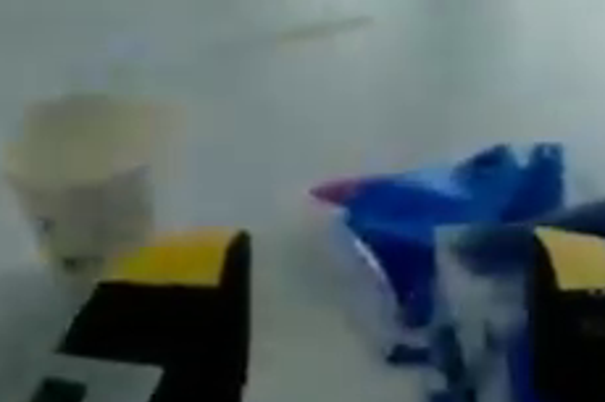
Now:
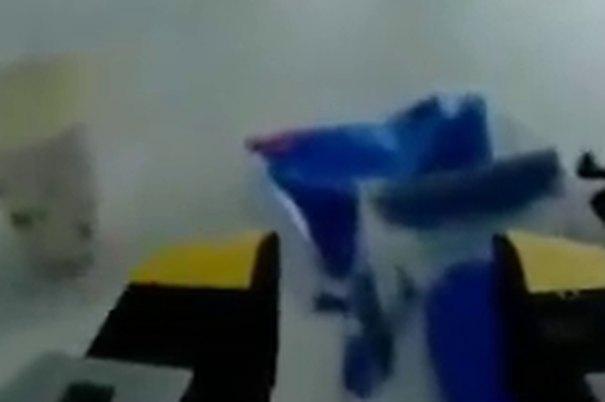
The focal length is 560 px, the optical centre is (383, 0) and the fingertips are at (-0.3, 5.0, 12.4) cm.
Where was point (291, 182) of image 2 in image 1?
[370, 232]
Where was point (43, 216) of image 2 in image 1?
[96, 261]
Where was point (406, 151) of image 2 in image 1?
[480, 200]
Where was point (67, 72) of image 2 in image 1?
[120, 112]
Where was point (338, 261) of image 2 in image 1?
[415, 311]
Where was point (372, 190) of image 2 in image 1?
[448, 239]
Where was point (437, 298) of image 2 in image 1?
[516, 344]
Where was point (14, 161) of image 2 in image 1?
[63, 201]
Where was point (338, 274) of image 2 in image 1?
[416, 325]
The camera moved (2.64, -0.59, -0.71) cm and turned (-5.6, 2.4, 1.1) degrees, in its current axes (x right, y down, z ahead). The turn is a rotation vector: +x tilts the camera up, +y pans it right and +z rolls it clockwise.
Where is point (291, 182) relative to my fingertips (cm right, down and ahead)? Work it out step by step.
In image 1: (370, 232)
Lens distortion: large, but it mostly cancels out here
Corrected for the turn = (370, 232) rotated by (5.6, -2.4, -1.1) degrees = (351, 171)
Disparity in x = 351 - 291 = 60 px
Pixels from centre = 351 - 383 = -32 px
Depth = (focal length * move right - pixels from centre * move ahead) / disparity = (560 * 2.64 - (-32) * (-0.71)) / 60 = (1478.4 - 22.72) / 60 = 1455.68 / 60 = 24.3 cm
Right of the camera ~ -4.2 cm
Down from the camera ~ 8.3 cm
Offset = (right, down, depth) - fingertips = (-4.2, 8.3, 24.3) - (-0.3, 5.0, 12.4) = (-3.9, 3.3, 11.9) cm
Between the fingers? no
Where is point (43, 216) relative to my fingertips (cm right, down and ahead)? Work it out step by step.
In image 1: (96, 261)
Lens distortion: too large to triangulate
Depth by eye ~ 19.3 cm
Right of the camera ~ -14.5 cm
Down from the camera ~ 9.2 cm
Offset = (right, down, depth) - fingertips = (-14.5, 9.2, 19.3) - (-0.3, 5.0, 12.4) = (-14.2, 4.2, 6.9) cm
Between the fingers? no
